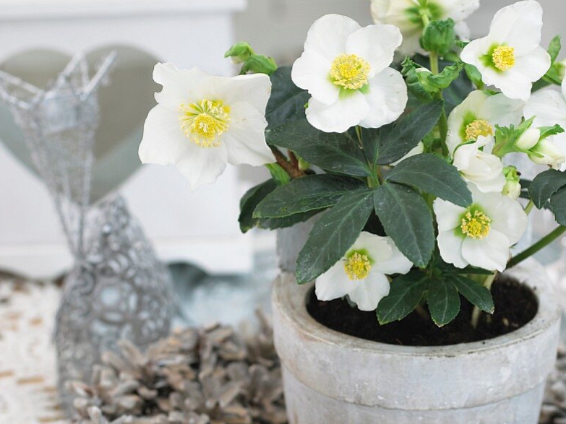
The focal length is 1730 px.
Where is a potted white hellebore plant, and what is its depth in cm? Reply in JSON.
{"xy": [418, 222], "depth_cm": 75.2}
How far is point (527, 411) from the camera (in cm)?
84.9
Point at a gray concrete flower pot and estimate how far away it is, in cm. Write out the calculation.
Position in the image: (416, 403)
Edge pixels: (287, 399), (540, 408)
Size in the image = sqrt((540 - 287)**2 + (408 - 399)**2) = 253 px
Real size ~ 12.1 cm
Distance from the camera = focal length * real size / size in the image = 1730 * 12.1 / 253 = 82.7 cm
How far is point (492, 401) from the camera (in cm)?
82.4
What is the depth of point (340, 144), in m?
0.787
